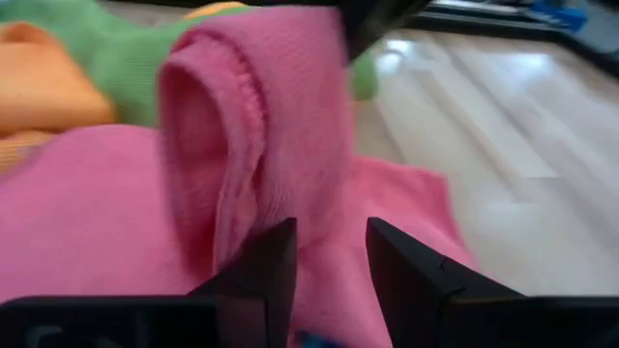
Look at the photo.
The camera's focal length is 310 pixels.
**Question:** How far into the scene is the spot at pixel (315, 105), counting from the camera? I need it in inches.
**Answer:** 4.0

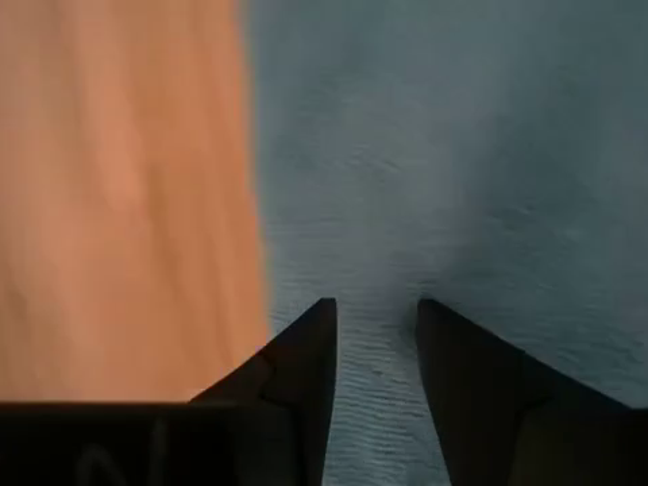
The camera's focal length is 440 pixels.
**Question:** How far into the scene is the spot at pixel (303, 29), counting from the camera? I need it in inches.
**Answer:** 4.7

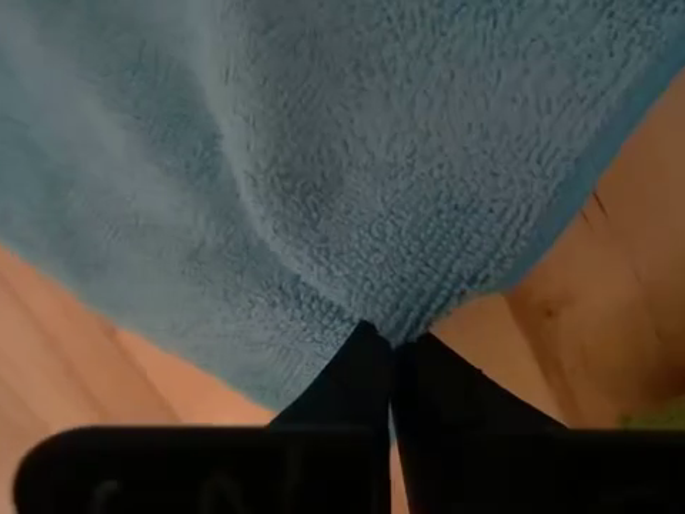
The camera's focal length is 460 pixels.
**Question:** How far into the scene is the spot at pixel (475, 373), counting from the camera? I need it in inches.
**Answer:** 2.9

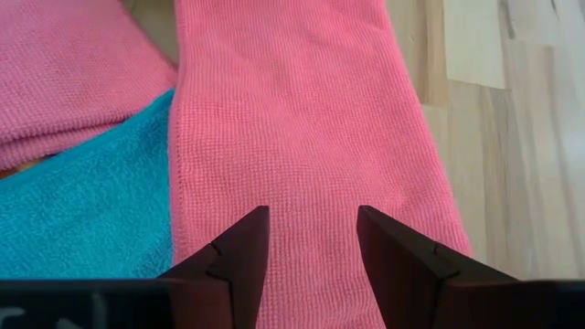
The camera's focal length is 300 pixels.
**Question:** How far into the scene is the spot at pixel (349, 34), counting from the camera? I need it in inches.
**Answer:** 8.0

